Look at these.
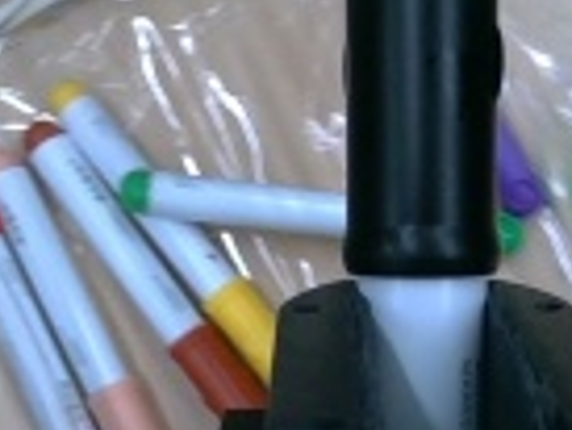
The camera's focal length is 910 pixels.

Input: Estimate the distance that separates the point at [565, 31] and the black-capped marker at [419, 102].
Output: Taking depth into account, the point at [565, 31] and the black-capped marker at [419, 102] are 25.4 cm apart.
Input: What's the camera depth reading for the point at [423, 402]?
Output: Looking through the camera, the point at [423, 402] is about 10.0 cm away.
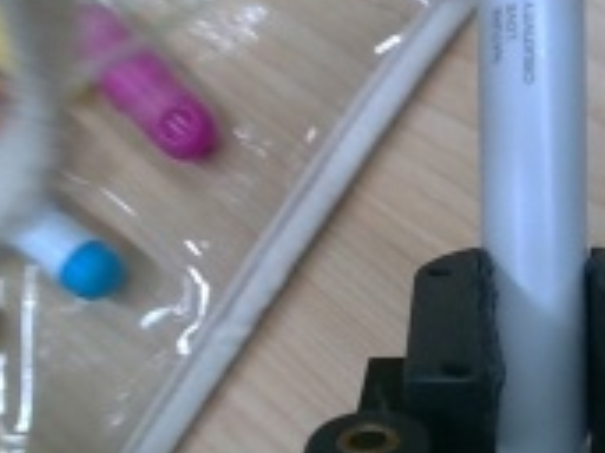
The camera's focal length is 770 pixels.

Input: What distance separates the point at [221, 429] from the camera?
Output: The point at [221, 429] has a depth from the camera of 20.0 cm.
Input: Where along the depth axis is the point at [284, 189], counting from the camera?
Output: Measured from the camera, the point at [284, 189] is 20.9 cm away.
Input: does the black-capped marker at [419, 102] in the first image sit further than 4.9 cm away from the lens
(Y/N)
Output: Y
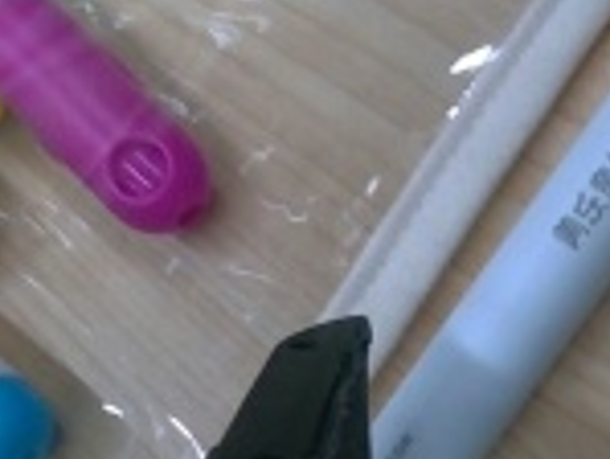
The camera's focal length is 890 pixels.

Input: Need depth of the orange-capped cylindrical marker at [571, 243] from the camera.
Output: From the viewpoint of this photo, the orange-capped cylindrical marker at [571, 243] is 11.0 cm away.
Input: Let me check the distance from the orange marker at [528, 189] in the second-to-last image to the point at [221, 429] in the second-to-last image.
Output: Taking depth into account, the orange marker at [528, 189] in the second-to-last image and the point at [221, 429] in the second-to-last image are 12.4 cm apart.
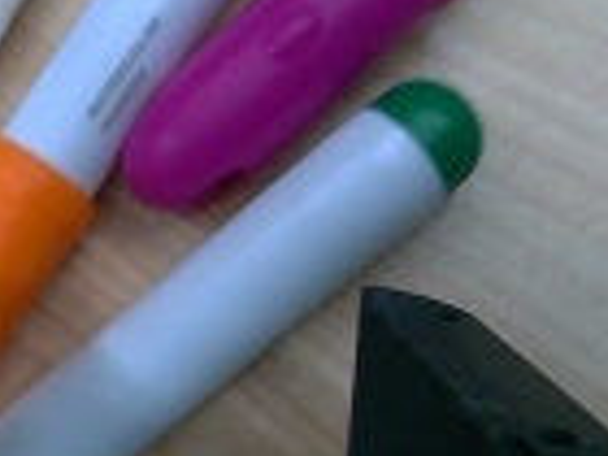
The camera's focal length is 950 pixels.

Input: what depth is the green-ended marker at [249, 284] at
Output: The green-ended marker at [249, 284] is at a depth of 11.1 cm.
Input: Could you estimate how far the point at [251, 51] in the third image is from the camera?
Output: The point at [251, 51] in the third image has a depth from the camera of 15.2 cm.
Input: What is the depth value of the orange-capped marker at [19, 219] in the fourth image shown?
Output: From the lens, the orange-capped marker at [19, 219] in the fourth image shown is about 11.1 cm away.
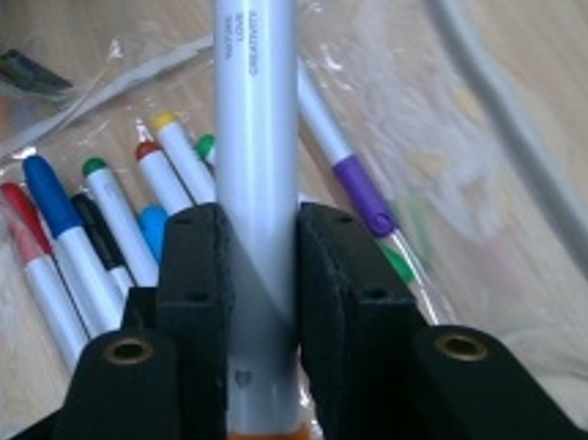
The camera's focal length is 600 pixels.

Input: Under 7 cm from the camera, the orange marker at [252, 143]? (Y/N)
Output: N
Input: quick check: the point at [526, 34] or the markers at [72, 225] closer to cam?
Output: Looking at the point at [526, 34] and the markers at [72, 225], the camera sits closer to the markers at [72, 225].
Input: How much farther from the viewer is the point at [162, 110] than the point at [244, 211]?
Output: With the point at [244, 211] set to zero depth, the point at [162, 110] sits at 22.9 cm.
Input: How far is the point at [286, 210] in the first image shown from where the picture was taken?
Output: In camera coordinates, the point at [286, 210] in the first image shown has a depth of 30.7 cm.
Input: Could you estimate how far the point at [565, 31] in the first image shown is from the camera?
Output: As far as I can tell, the point at [565, 31] in the first image shown is 33.4 cm from the camera.
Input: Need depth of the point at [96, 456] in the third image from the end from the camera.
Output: The distance from the camera to the point at [96, 456] in the third image from the end is 13.9 cm.
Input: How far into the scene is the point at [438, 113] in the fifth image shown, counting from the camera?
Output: In camera coordinates, the point at [438, 113] in the fifth image shown has a depth of 36.1 cm.
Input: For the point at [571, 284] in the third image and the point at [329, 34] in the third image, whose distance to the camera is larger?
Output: Comparing the point at [329, 34] in the third image and the point at [571, 284] in the third image, the more distant object is the point at [329, 34] in the third image.
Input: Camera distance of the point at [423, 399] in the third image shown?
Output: The camera is separated from the point at [423, 399] in the third image shown by 11.4 cm.
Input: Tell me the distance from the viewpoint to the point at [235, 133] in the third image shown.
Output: Relative to the camera, the point at [235, 133] in the third image shown sits at a depth of 14.8 cm.
